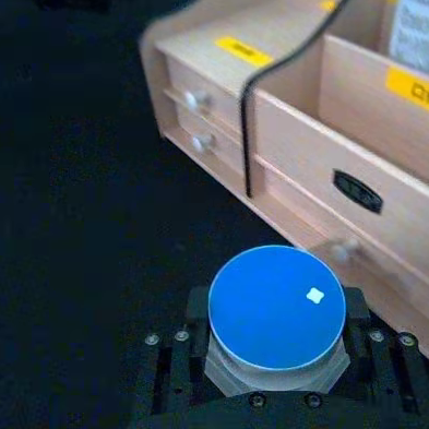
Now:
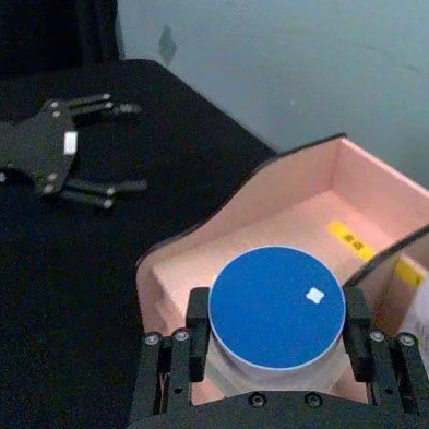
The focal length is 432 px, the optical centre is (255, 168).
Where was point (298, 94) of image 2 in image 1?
out of view
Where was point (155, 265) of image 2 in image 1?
[158, 41]
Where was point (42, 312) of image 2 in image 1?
[60, 132]
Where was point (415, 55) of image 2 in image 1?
out of view
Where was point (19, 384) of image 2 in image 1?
[51, 179]
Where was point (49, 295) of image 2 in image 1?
[64, 120]
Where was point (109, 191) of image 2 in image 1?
out of view
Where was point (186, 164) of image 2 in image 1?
hidden
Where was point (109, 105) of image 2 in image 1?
out of view
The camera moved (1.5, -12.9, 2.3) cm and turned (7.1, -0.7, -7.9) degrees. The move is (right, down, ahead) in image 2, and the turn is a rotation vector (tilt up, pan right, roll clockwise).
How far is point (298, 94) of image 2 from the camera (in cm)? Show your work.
Match in image 1: out of view, so can't triangulate
Depth by eye ~ 52.6 cm
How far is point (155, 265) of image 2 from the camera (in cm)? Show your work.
Match in image 1: (158, 41)
Lens distortion: small
Without the rotation = (158, 41) rotated by (-7.1, 0.7, 7.9) degrees = (180, 86)
Disparity in y = 86 - 265 = -179 px
Pixels from centre = 86 - 168 = -82 px
Depth = (focal length * move down - pixels from centre * move ahead) / disparity = (432 * (-12.9) - (-82) * 2.3) / (-179) = (-5572.8 - (-188.6)) / (-179) = -5384.2 / (-179) = 30.1 cm
